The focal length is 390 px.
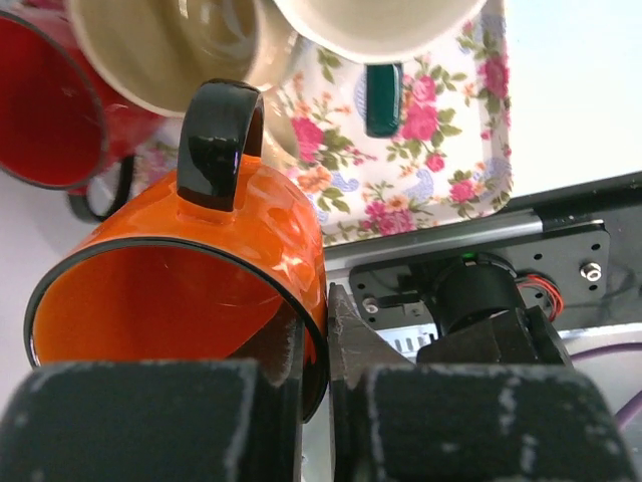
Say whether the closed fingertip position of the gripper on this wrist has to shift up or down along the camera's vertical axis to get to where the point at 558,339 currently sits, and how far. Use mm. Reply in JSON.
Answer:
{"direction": "down", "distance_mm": 35}

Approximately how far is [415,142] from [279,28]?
0.449ft

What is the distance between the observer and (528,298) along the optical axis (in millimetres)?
328

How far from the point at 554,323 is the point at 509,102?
20.8 cm

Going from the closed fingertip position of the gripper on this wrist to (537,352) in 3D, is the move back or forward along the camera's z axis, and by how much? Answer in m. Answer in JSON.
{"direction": "forward", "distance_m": 0.058}

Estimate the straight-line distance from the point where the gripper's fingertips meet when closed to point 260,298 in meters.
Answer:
0.03

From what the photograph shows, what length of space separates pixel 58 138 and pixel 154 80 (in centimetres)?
10.1

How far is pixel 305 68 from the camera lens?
0.25m

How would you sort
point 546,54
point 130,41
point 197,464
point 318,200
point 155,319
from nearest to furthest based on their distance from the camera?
point 197,464 < point 155,319 < point 130,41 < point 546,54 < point 318,200

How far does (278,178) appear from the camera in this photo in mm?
145

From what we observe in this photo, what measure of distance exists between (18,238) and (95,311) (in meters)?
0.28

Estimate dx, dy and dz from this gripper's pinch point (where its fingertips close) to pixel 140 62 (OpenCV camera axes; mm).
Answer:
(-86, -105, 37)

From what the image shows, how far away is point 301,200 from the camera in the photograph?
0.487 ft

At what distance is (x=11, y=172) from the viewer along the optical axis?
8.47 inches

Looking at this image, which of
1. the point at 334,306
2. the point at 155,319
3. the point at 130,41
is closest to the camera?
the point at 334,306

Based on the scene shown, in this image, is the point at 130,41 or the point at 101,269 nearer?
the point at 101,269

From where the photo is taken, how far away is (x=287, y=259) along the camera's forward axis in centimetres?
11.1

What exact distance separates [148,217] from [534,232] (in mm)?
287

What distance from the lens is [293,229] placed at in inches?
4.94

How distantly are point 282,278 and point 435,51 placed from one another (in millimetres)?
200

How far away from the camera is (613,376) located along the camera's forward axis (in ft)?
1.22

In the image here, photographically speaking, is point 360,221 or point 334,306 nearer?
point 334,306

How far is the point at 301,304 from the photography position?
103 mm

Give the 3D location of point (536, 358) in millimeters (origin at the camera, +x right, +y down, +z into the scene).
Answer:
(111, 60, 204)

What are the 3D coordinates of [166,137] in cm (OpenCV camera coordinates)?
(-11.7, -7.9, 28.7)

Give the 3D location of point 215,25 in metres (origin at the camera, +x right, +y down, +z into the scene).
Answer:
(-0.067, -0.133, 0.238)

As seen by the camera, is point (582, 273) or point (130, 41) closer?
point (130, 41)
